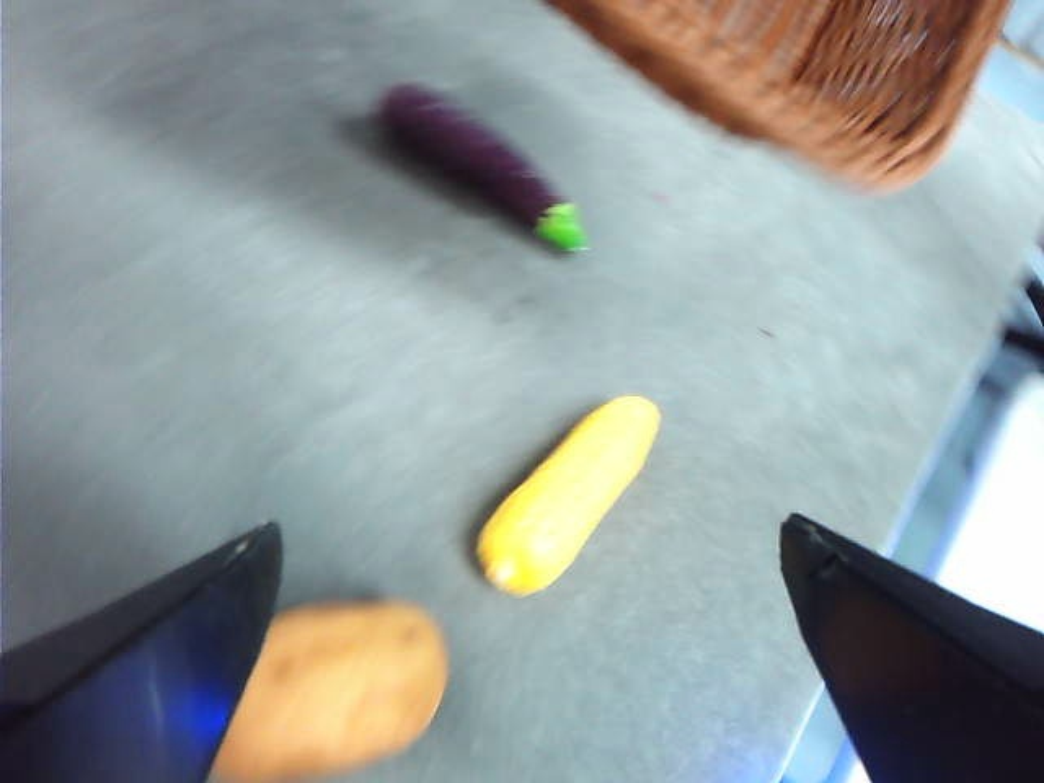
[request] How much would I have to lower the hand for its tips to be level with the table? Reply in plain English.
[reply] To bring its tips level with the table, the hand must descend 0.218 meters.
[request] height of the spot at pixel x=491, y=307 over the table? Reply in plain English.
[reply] Measured up from the table, the spot at pixel x=491, y=307 is at 0.000 meters.
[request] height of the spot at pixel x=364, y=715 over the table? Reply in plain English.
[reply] The spot at pixel x=364, y=715 is 0.053 meters above the table.
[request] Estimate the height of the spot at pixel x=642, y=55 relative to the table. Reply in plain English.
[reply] Relative to the table, the height of the spot at pixel x=642, y=55 is 0.198 meters.
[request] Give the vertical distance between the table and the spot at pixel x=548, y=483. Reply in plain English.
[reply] Relative to the table, the height of the spot at pixel x=548, y=483 is 0.036 meters.
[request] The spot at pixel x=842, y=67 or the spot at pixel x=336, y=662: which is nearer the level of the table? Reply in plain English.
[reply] The one that's lower is the spot at pixel x=336, y=662.
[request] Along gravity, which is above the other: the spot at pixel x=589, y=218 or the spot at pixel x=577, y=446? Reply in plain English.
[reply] Of the spot at pixel x=589, y=218 and the spot at pixel x=577, y=446, the spot at pixel x=577, y=446 is higher.
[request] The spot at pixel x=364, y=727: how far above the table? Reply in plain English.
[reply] The spot at pixel x=364, y=727 is 0.051 meters above the table.
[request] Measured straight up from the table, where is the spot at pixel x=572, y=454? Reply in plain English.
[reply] The spot at pixel x=572, y=454 is 0.034 meters above the table.
